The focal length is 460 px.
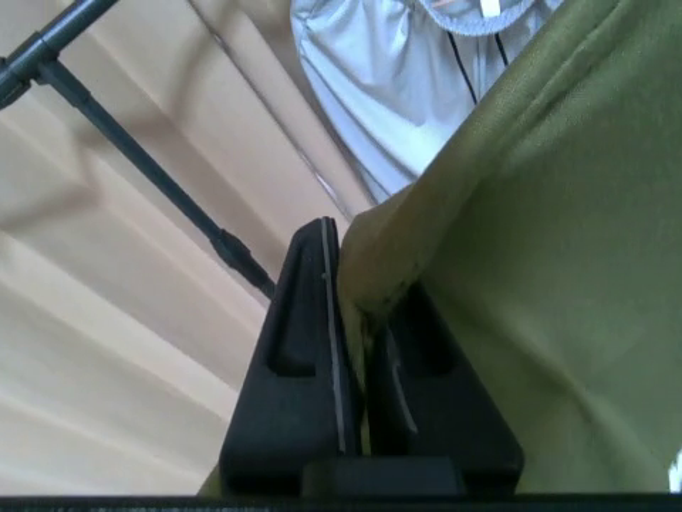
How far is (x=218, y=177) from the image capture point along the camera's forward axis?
0.77m

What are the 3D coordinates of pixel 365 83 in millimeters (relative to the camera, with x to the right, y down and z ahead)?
(32, -247, 666)

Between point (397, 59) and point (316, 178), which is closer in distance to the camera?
point (397, 59)

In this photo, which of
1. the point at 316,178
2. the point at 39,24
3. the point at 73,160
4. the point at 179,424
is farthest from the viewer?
the point at 179,424

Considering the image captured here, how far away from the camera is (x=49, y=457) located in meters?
0.87

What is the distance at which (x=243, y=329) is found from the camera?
0.96 m

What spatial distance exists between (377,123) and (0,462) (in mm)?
927

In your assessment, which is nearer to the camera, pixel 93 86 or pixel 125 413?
pixel 93 86

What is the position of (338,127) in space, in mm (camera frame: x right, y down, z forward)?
(-7, -206, 745)

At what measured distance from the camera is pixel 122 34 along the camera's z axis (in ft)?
1.94

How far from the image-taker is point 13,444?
0.82m

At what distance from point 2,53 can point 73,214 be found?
24.0 centimetres

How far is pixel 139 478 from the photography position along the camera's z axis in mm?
1005

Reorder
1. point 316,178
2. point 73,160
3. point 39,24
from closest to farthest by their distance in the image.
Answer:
point 39,24 < point 73,160 < point 316,178

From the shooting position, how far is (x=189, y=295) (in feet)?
2.79

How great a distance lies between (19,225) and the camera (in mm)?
621

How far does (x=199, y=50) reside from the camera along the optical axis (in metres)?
0.61

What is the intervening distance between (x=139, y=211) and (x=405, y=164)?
43.0cm

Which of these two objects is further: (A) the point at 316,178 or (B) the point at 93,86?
(A) the point at 316,178

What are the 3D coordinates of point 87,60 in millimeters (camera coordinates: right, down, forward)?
(-336, -259, 589)

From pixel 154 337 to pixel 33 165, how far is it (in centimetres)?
34.3

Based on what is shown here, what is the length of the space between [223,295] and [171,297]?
0.10 meters

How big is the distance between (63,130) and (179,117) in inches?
6.37
